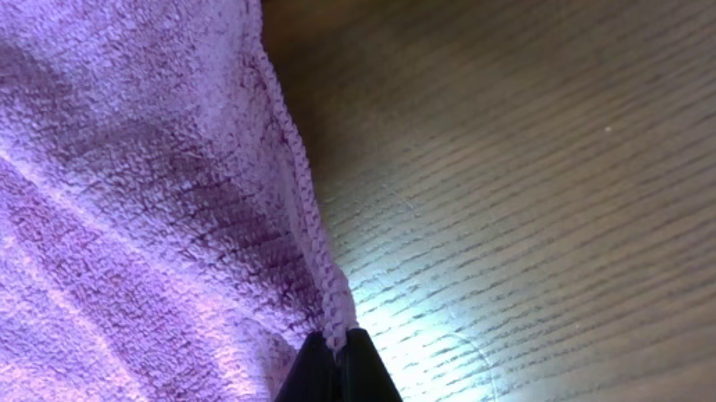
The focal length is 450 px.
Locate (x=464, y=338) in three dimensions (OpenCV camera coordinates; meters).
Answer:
(0.039, 0.051, 0.170)

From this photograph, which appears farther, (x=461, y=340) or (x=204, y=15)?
(x=461, y=340)

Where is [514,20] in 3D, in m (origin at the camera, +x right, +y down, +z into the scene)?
(0.049, -0.057, 0.143)

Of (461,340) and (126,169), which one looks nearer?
(126,169)

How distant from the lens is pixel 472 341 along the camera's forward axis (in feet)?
0.557

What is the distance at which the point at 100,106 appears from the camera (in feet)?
0.473

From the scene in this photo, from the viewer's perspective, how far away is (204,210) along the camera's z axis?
0.142 metres

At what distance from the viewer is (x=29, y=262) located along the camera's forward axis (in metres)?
0.159

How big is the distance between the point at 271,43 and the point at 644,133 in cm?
12.5

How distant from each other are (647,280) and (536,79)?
3.19 inches

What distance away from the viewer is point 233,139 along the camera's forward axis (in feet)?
0.476

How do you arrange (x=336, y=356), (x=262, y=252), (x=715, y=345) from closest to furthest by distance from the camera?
(x=336, y=356) → (x=262, y=252) → (x=715, y=345)

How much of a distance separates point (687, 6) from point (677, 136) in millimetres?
39

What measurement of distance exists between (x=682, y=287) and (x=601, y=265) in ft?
0.095

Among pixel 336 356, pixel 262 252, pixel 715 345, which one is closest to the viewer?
pixel 336 356

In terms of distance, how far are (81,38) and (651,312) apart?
21.7 centimetres

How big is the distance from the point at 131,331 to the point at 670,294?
0.635 feet

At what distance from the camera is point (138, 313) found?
0.159 m

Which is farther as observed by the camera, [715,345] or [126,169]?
[715,345]

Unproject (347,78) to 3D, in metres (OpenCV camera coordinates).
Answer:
(-0.004, -0.041, 0.149)

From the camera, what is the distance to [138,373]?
0.540 feet

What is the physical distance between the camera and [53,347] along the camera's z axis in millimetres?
165

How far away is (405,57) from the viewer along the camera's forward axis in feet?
0.482
